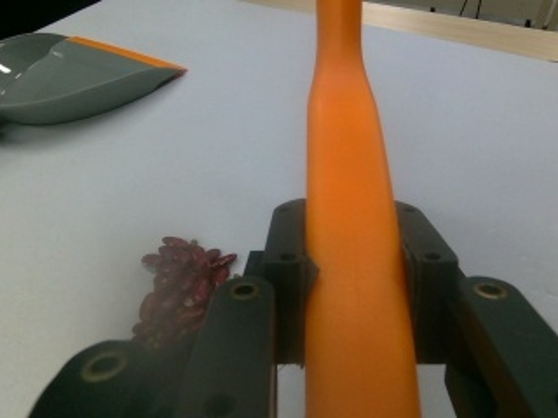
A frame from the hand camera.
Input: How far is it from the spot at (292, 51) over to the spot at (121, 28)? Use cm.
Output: Approximately 23 cm.
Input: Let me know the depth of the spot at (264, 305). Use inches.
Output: Around 3 in.
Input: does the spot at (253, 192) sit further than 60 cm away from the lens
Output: no
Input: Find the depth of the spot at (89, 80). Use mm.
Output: The camera is 375 mm from the spot at (89, 80).
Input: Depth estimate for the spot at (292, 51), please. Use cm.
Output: The spot at (292, 51) sits about 36 cm away.
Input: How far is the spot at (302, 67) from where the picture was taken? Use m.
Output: Depth: 0.34 m.
